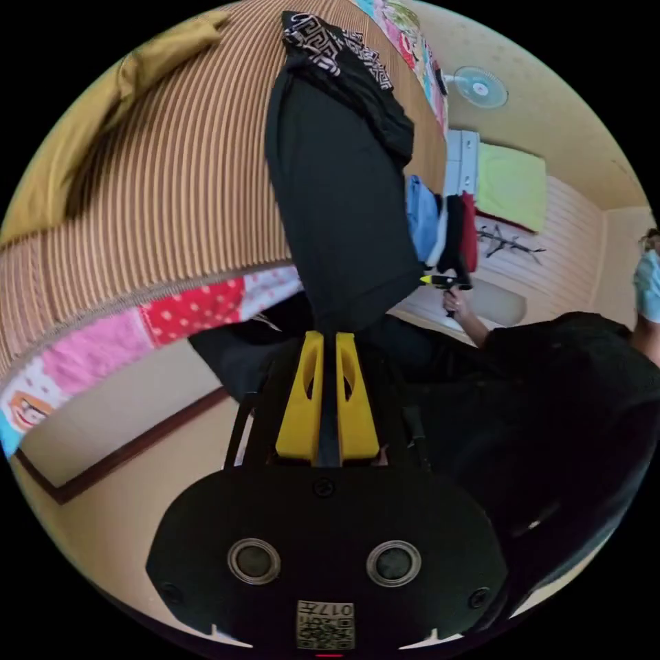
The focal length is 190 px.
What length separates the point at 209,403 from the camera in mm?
1043

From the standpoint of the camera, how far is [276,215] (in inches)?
8.39

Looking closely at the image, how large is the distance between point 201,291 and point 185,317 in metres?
0.036

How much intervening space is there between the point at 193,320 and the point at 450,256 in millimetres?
1015

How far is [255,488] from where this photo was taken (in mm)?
44

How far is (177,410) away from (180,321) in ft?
3.858

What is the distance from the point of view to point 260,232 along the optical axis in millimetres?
206

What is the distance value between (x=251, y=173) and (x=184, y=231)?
10.0 centimetres

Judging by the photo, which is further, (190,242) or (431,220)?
(431,220)

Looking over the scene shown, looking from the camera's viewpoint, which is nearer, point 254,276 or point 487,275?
point 254,276

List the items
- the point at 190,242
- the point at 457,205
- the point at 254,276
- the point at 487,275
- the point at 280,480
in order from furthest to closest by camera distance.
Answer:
the point at 487,275
the point at 457,205
the point at 254,276
the point at 190,242
the point at 280,480

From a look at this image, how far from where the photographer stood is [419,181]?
20.62 inches

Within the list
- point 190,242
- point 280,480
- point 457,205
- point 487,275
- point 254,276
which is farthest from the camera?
point 487,275

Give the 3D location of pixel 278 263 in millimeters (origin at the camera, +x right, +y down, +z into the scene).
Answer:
(-76, -102, 248)

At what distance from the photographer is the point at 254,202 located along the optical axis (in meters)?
0.181

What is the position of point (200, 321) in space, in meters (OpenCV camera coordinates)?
(-0.162, -0.020, 0.203)

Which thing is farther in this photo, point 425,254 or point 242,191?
point 425,254

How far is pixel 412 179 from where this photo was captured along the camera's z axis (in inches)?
20.01

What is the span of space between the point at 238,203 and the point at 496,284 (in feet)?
9.316

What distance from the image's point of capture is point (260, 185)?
0.579ft

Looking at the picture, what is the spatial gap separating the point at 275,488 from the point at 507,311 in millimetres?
3095

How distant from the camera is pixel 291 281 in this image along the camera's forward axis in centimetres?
28.5

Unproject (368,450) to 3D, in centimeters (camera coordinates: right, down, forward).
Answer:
(1.2, 4.0, 6.2)
